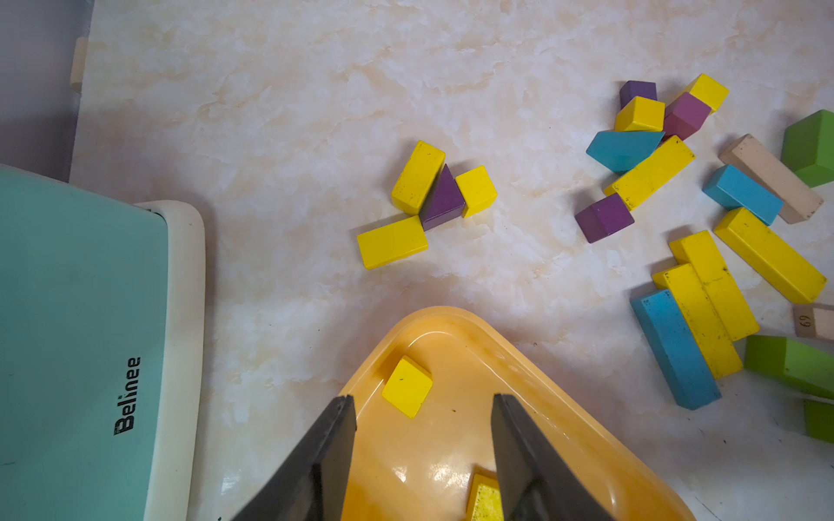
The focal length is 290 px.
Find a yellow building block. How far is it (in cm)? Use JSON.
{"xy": [679, 279], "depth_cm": 26.3}
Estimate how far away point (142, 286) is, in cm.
20.7
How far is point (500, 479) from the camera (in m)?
0.088
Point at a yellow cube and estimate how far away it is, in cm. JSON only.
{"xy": [406, 387], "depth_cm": 22.1}
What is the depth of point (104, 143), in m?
0.293
